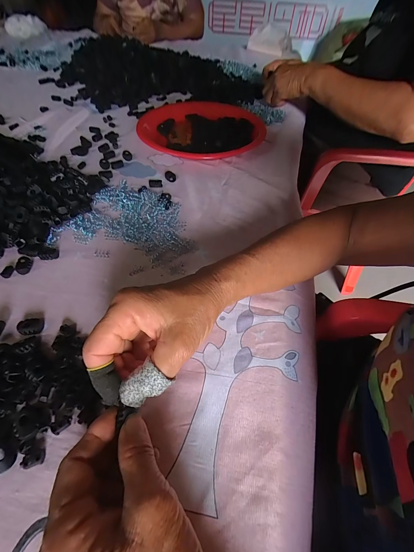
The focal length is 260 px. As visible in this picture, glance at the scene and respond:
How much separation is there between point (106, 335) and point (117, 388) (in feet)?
0.137

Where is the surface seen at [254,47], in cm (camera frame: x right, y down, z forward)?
(17.7, -85.4, 97.5)

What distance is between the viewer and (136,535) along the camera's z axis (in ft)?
0.434

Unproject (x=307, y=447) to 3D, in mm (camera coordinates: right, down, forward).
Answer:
(89, 153, 233)

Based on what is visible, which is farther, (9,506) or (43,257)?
(43,257)

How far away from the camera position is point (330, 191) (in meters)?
0.647

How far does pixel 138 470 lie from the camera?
157mm

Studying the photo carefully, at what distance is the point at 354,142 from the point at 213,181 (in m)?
0.342

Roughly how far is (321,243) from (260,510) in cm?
24.8

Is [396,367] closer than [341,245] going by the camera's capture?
Yes

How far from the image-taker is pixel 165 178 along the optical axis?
448mm

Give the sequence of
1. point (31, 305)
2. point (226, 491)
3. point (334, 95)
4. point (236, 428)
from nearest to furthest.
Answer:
point (226, 491) < point (236, 428) < point (31, 305) < point (334, 95)

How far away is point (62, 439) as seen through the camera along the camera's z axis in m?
0.214

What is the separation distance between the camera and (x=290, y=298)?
0.313 meters

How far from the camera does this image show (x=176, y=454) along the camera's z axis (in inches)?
8.26

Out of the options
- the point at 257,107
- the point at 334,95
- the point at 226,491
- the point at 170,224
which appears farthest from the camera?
the point at 257,107

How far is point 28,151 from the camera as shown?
47.3 cm

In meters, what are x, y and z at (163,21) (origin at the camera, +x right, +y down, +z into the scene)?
(-0.181, -1.069, 1.097)

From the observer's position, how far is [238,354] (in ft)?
0.858

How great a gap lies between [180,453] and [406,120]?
642 mm

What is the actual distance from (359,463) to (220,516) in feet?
0.403

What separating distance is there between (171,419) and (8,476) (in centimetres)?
12.5

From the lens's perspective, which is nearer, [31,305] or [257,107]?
[31,305]
